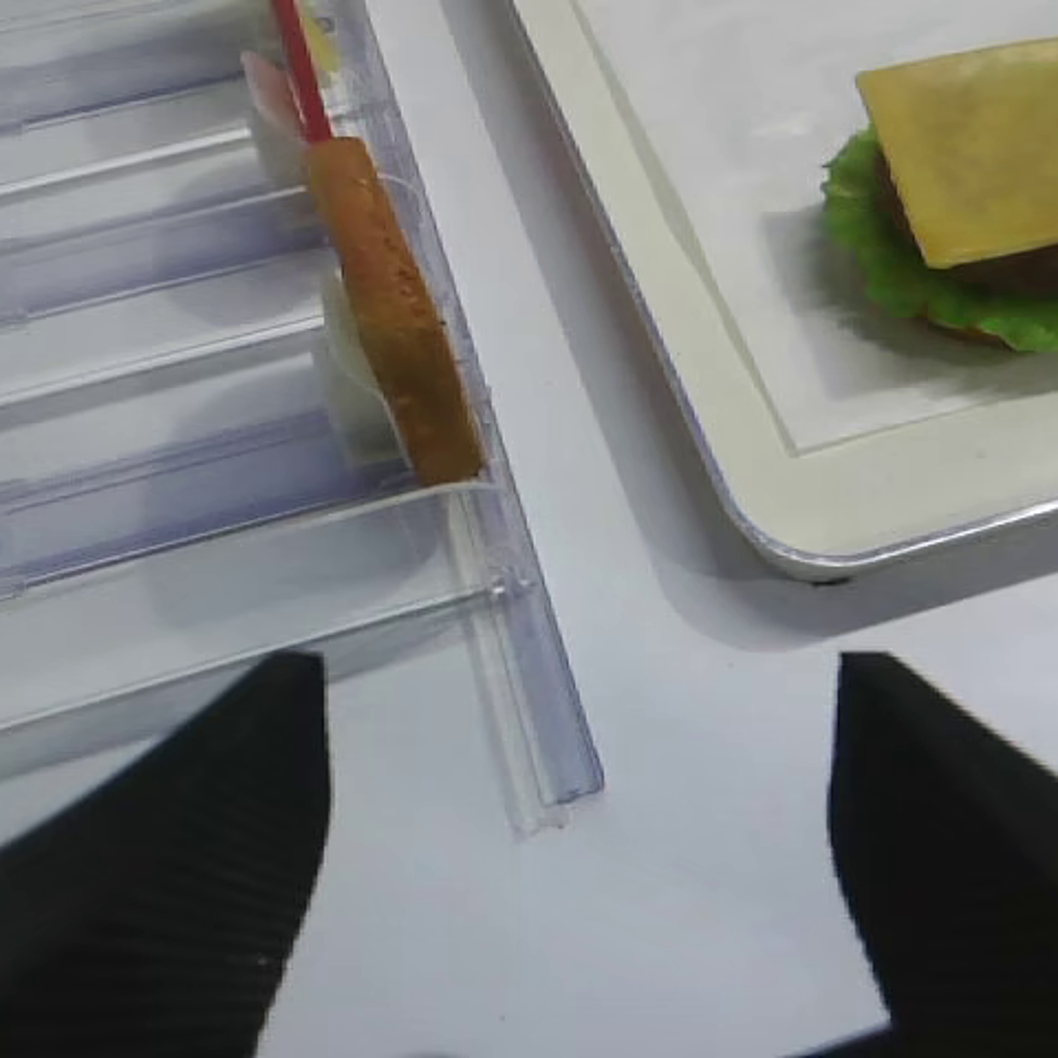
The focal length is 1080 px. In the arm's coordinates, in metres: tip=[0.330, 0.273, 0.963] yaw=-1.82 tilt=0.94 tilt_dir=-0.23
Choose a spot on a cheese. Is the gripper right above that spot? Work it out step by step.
Cheese: pixel (1032, 144)
Going straight down, the gripper lands at: (604, 963)
Offset right in the image ~ 0.137 m
Offset up in the image ~ 0.221 m
Image right, in the arm's axes = (cos(yaw), sin(yaw)) = (cos(-1.82), sin(-1.82)) = (-0.247, -0.969)
Image up, in the arm's axes = (-sin(yaw), cos(yaw)) = (0.969, -0.247)
Move = offset right * image right + offset up * image up = 0.137 * (-0.247, -0.969) + 0.221 * (0.969, -0.247) = (0.180, -0.187) m
New position = tip + move = (0.330, 0.273) + (0.180, -0.187) = (0.510, 0.086) m
Length of the move = sqrt(0.180**2 + (-0.187)**2) = 0.260 m
Lined up (within 0.02 m)? 0.260 >= 0.02, so no
